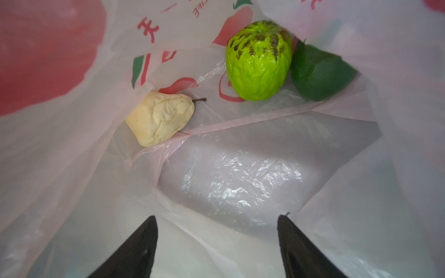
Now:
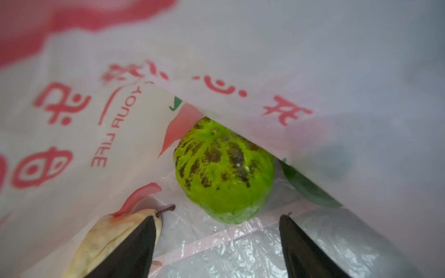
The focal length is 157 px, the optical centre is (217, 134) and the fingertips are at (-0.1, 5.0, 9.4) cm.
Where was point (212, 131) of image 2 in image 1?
[258, 30]
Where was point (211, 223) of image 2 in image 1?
[231, 113]
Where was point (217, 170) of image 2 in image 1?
[261, 46]
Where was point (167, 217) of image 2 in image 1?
[199, 105]
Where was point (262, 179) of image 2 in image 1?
[284, 60]
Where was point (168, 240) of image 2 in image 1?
[197, 120]
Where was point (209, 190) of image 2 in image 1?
[253, 57]
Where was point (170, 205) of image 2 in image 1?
[202, 98]
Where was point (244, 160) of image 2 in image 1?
[278, 43]
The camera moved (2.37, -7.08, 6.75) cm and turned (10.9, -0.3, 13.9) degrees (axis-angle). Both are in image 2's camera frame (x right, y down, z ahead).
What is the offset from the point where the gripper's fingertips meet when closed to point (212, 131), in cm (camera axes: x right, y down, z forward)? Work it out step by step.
Match in image 1: (258, 30)
Lens distortion: small, but non-square pixels can throw off triangulation
Depth by eye ≈ 9.8 cm
Right of the camera = (x − centre x) × depth / focal length = (212 − 217) × 9.8 / 157 = -0.3 cm
Down from the camera = (y − centre y) × depth / focal length = (131 − 134) × 9.8 / 157 = -0.2 cm
From the fingertips = (right, down, depth) − fingertips = (-0.3, -0.2, 9.8) − (-0.1, 5.0, 9.4) = (-0.2, -5.2, 0.4) cm
If I closed now, would that point be between the fingertips? no
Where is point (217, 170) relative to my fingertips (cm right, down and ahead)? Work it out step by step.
Match in image 1: (261, 46)
Lens distortion: small, but non-square pixels can throw off triangulation
Depth by eye ≈ 8.2 cm
Right of the camera = (x − centre x) × depth / focal length = (217 − 217) × 8.2 / 157 = 0.0 cm
Down from the camera = (y − centre y) × depth / focal length = (170 − 134) × 8.2 / 157 = 1.9 cm
From the fingertips = (right, down, depth) − fingertips = (0.0, 1.9, 8.2) − (-0.1, 5.0, 9.4) = (0.1, -3.1, -1.2) cm
If I closed now, would that point be between the fingertips? no
